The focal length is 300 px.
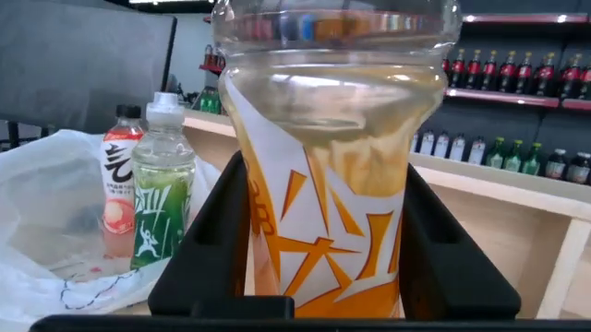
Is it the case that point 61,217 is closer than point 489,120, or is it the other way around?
point 61,217

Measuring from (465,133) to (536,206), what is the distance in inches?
60.40

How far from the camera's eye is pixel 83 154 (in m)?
0.438

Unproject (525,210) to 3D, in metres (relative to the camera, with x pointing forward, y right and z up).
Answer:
(0.420, 0.325, -0.060)

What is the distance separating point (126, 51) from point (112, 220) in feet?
1.395

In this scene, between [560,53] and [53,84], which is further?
[560,53]

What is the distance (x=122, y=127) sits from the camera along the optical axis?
39.6cm

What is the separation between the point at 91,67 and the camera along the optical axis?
2.214 ft

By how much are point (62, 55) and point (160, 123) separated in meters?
0.570

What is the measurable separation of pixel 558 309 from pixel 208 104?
2.136 m

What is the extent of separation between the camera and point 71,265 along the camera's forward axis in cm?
39.1

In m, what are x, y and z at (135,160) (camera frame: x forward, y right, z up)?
(0.332, -0.172, 0.009)

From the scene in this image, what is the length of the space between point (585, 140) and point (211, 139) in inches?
68.91

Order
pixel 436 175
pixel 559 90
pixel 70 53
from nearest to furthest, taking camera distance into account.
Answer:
1. pixel 436 175
2. pixel 70 53
3. pixel 559 90

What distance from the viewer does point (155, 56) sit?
63.9 centimetres

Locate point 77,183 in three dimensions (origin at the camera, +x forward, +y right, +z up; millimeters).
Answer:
(458, -325, -23)

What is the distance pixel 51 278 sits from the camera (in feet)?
1.146

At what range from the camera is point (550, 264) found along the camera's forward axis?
13.90 inches

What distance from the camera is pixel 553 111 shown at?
1.475 m

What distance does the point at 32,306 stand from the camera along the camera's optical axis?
301 mm

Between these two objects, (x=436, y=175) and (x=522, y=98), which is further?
(x=522, y=98)

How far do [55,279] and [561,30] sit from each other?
7.351 feet

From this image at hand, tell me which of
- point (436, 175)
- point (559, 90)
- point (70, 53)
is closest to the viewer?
point (436, 175)
